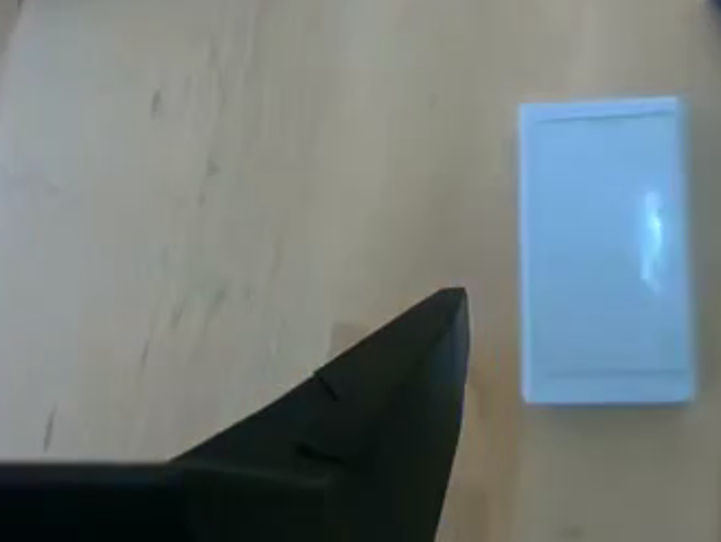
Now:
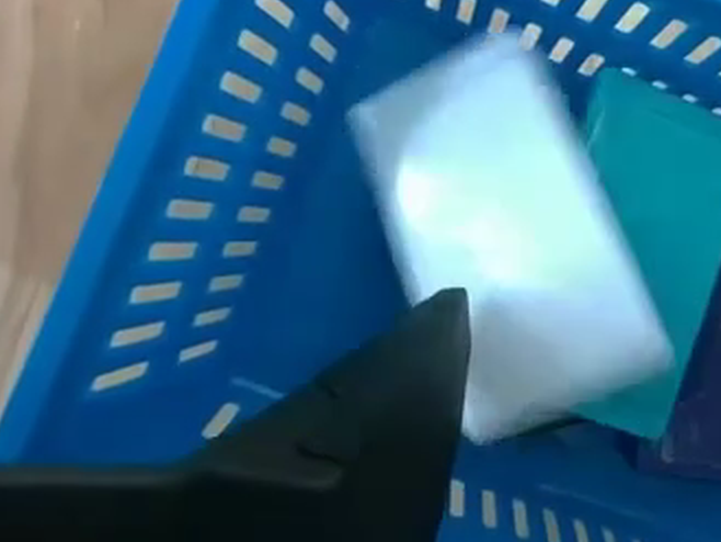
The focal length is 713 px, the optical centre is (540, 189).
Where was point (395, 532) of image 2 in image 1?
on the gripper
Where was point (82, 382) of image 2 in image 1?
out of view
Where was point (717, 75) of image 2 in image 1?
out of view
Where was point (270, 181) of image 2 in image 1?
out of view
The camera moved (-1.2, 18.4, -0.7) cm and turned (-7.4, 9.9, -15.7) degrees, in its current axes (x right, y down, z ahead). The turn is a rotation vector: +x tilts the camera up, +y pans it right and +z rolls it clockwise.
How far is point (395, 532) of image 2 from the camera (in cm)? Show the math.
In image 1: it moves with the camera, so can't triangulate
Depth by eye ≈ 6.9 cm
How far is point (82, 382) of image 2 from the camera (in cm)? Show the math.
In image 1: out of view, so can't triangulate
Depth by eye ≈ 10.0 cm
